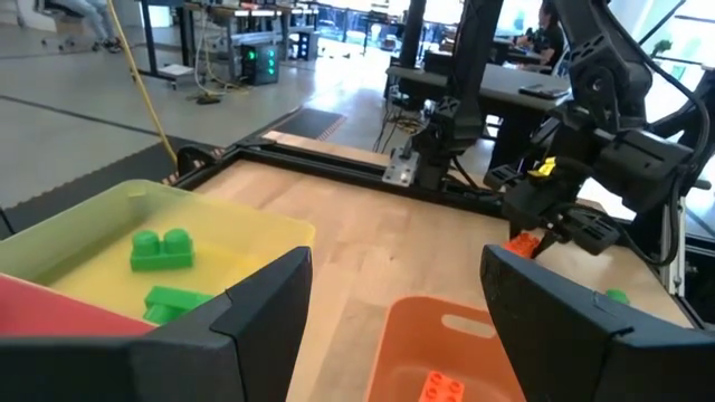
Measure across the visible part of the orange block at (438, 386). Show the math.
Physical size ≈ 3.4 cm
Endpoints: (423, 386), (464, 386)
Apparent size = 464 - 423 = 41 px
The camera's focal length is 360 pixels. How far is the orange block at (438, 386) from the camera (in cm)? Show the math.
Distance = focal length * physical size / apparent size = 360 * 3.4 / 41 = 29.9 cm
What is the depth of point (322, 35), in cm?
590.4
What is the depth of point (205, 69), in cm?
466.9
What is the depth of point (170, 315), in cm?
32.6
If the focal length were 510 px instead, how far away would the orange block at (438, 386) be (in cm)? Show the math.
Distance = focal length * physical size / apparent size = 510 * 3.4 / 41 = 42.3 cm
